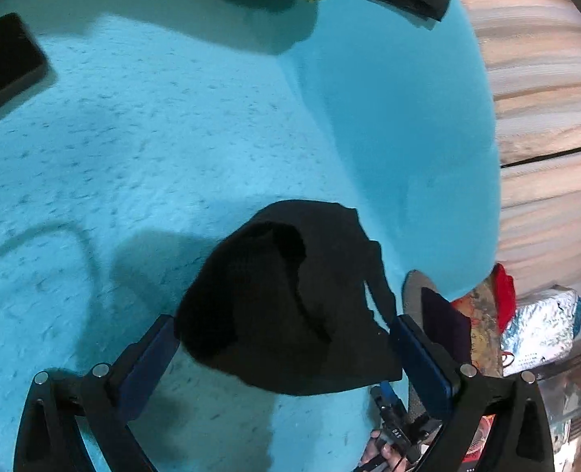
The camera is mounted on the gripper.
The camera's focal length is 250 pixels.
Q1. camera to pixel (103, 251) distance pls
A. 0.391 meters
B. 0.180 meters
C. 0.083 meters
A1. C

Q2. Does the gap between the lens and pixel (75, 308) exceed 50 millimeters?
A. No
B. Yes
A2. B

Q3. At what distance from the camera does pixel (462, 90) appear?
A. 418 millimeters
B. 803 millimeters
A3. A

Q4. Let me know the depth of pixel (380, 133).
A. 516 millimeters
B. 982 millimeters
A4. A

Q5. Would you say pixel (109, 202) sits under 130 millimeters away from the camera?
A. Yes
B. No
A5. A

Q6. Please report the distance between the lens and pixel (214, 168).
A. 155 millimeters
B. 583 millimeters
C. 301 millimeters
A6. A

